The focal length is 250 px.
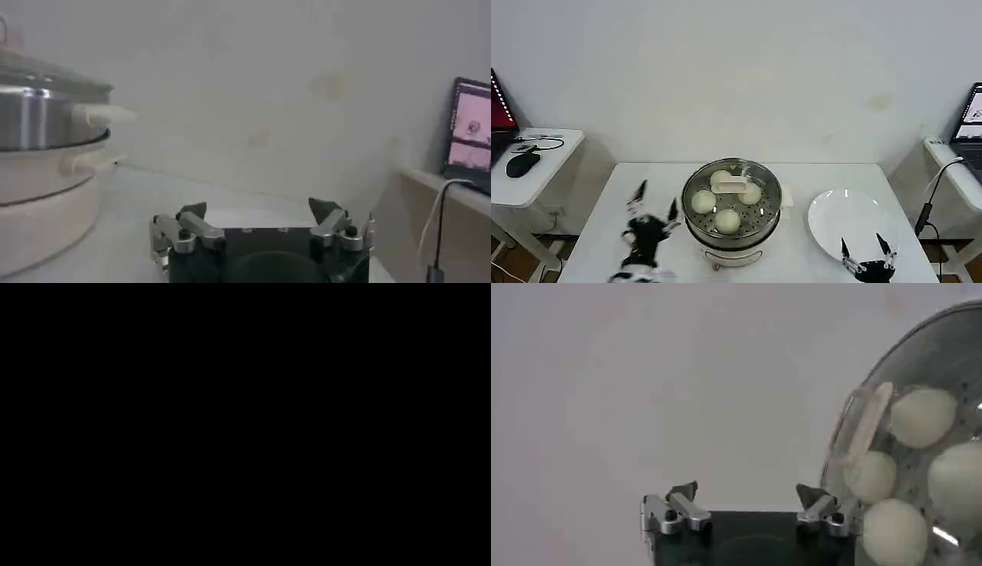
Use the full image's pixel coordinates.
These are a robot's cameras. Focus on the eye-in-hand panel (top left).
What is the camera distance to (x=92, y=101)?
308 millimetres

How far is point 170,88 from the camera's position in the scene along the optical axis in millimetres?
642

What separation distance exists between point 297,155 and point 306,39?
0.295 meters

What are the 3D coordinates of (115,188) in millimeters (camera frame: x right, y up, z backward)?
(-285, -94, -537)

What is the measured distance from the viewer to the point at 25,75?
0.775ft

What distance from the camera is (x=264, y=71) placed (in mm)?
632

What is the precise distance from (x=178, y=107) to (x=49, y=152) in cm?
39.9

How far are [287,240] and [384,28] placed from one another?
2.213ft

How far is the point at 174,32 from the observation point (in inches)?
24.38

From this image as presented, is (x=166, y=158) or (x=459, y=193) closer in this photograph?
(x=459, y=193)

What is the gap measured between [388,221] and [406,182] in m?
0.119

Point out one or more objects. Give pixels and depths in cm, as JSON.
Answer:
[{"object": "steamer", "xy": [41, 123], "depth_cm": 25.4}, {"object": "laptop", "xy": [469, 127], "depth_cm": 63.2}]

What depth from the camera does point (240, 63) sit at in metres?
0.629

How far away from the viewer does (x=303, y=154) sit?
2.185ft

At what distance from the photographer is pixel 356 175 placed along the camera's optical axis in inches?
26.63

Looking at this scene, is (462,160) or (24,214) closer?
(24,214)

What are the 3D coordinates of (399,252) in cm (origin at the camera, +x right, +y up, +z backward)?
(43.7, -30.8, -71.1)

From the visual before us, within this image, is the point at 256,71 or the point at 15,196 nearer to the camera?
the point at 15,196
